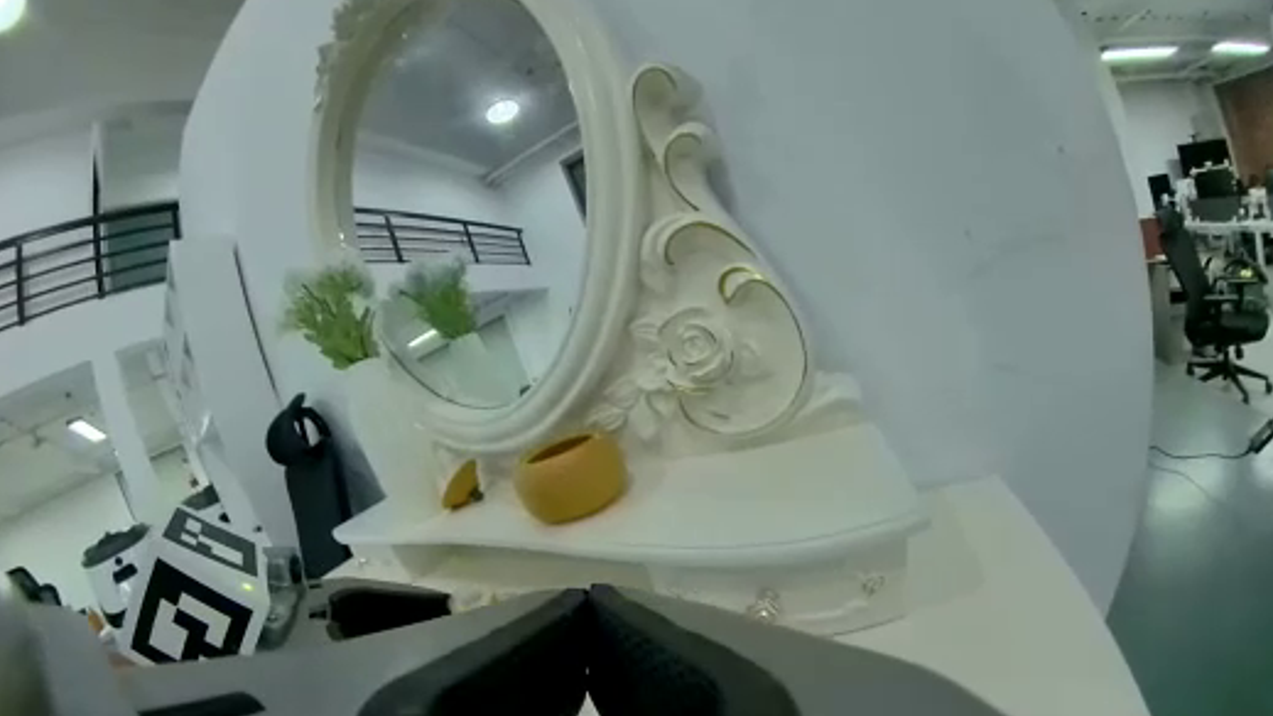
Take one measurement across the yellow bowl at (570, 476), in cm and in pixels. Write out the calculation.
Physical span ≈ 9.2 cm
Edges: (522, 501), (623, 458)
Apparent span = √((623 - 522)² + (501 - 458)²) = 110 px
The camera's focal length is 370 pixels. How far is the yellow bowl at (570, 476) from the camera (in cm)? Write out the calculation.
Distance = focal length × physical span / apparent span = 370 × 9.2 / 110 = 30.9 cm
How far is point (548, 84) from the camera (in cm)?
31.5
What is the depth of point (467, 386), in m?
0.525
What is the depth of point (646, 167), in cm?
26.1
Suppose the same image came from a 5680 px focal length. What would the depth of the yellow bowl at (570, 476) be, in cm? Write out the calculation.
Distance = focal length × physical span / apparent span = 5680 × 9.2 / 110 = 475.1 cm
